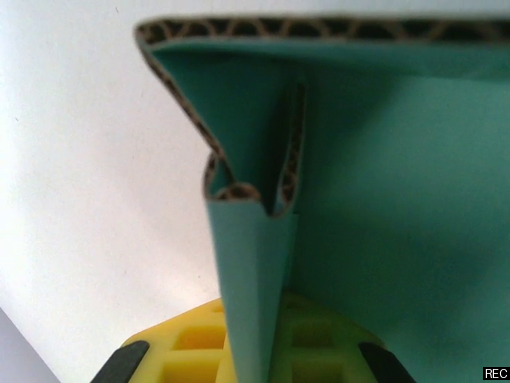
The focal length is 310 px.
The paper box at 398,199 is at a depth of 65 mm.
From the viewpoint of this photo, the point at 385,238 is 71 mm away.
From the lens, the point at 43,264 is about 240 mm away.
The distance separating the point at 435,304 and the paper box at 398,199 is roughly 27 mm.
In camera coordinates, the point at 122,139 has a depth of 111 mm.
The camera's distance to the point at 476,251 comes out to 61 mm.
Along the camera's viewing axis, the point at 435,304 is 71 mm out.
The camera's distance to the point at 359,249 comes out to 76 mm.
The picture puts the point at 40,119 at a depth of 139 mm.
